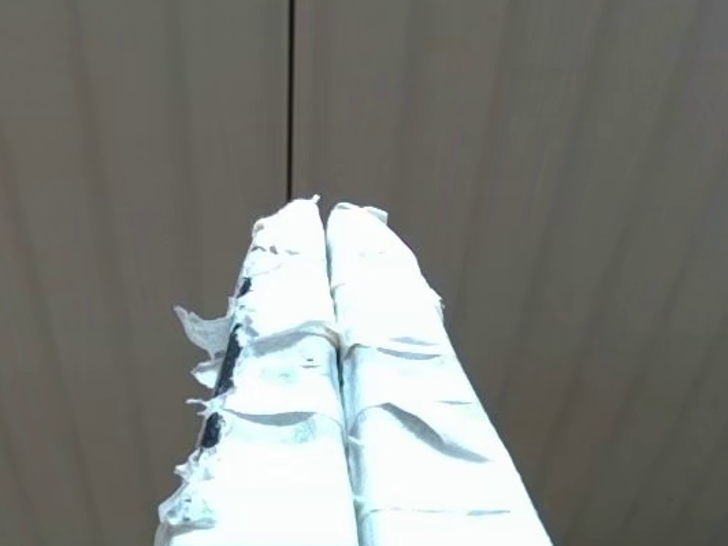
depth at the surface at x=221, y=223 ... 48.7 cm
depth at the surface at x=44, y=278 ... 49.2 cm
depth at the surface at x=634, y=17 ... 44.4 cm
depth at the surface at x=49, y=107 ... 41.8 cm
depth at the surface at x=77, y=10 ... 38.9 cm
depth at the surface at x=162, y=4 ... 39.4 cm
